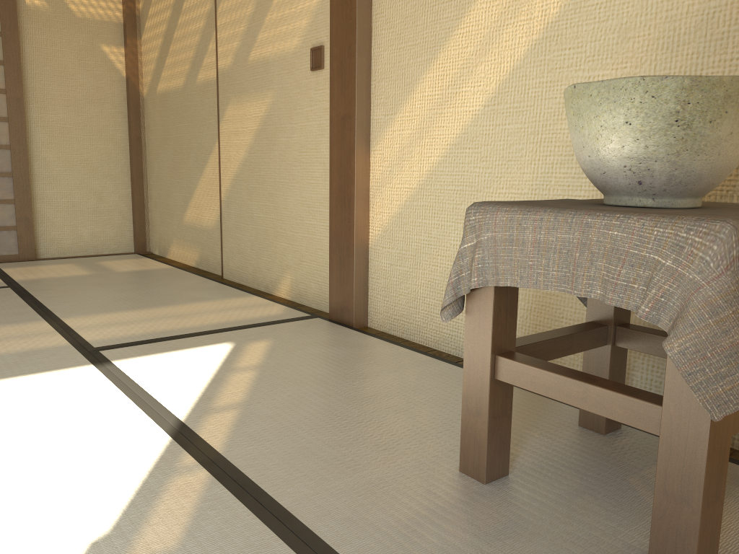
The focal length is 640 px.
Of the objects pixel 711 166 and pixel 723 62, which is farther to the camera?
pixel 723 62

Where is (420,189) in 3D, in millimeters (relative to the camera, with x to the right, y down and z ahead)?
(191, -329, 2398)

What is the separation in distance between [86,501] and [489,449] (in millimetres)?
819

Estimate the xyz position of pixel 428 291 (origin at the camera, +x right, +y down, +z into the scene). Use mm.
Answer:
(222, 56, 2413)

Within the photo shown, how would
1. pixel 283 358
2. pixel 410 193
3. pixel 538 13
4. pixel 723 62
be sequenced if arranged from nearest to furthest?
pixel 723 62
pixel 538 13
pixel 283 358
pixel 410 193

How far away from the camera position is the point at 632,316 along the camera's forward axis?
176 cm

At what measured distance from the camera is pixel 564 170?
189 centimetres

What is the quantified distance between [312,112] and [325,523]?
7.00 ft

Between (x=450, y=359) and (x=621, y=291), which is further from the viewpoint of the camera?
(x=450, y=359)

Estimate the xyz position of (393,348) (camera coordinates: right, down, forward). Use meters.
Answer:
(0.09, 0.27, 2.37)

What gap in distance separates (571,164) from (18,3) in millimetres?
4084

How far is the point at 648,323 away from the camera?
67.8 inches

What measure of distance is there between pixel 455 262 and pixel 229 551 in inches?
27.3

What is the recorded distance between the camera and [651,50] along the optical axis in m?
1.65

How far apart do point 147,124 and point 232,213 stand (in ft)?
5.19

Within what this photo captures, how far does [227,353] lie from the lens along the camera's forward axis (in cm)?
229

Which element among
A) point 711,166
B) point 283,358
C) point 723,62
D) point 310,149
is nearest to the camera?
point 711,166

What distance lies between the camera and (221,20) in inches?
141

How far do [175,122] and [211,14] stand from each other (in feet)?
2.83

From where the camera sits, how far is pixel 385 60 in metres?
2.49

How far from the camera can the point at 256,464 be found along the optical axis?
1436mm

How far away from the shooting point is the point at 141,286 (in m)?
3.54
